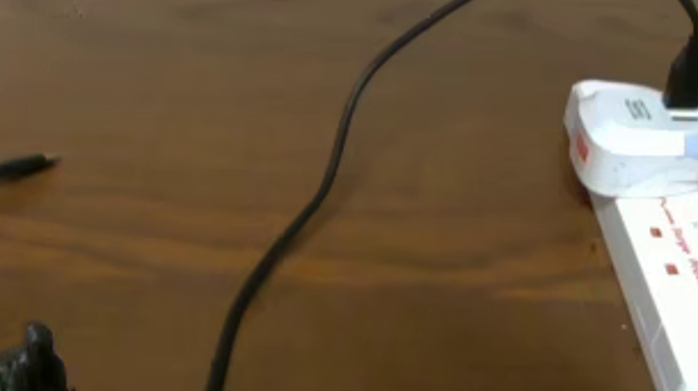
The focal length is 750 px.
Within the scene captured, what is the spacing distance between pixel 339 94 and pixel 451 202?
0.366 ft

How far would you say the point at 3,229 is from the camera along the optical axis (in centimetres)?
34.4

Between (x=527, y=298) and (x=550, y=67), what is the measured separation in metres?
0.207

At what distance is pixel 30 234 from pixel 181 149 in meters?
0.083

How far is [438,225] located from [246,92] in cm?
15.3

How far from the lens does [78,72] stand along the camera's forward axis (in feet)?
1.478

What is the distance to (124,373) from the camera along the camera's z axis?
28.6 centimetres

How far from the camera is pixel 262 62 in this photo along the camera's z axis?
464 mm

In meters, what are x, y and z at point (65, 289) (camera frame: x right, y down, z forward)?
(-0.114, 0.037, 0.317)

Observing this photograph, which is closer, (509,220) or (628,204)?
(628,204)

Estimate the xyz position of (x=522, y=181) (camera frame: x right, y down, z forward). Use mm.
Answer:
(90, -7, 376)

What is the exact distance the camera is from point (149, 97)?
0.430 metres

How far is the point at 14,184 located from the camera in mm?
368

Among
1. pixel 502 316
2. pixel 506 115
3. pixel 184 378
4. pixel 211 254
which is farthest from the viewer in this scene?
pixel 506 115

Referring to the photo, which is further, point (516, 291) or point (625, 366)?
point (516, 291)

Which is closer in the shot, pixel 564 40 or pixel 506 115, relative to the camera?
pixel 506 115

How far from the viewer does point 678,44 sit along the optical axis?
1.644 ft

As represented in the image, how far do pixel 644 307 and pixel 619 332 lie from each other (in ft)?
0.051

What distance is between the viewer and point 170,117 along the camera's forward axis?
1.364 feet

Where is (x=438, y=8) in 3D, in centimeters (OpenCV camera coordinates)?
(6.6, -13.8, 53.5)

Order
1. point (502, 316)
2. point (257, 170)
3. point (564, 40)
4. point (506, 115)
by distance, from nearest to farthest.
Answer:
point (502, 316) < point (257, 170) < point (506, 115) < point (564, 40)

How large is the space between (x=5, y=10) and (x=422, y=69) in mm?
281

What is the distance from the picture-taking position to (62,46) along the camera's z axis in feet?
1.548
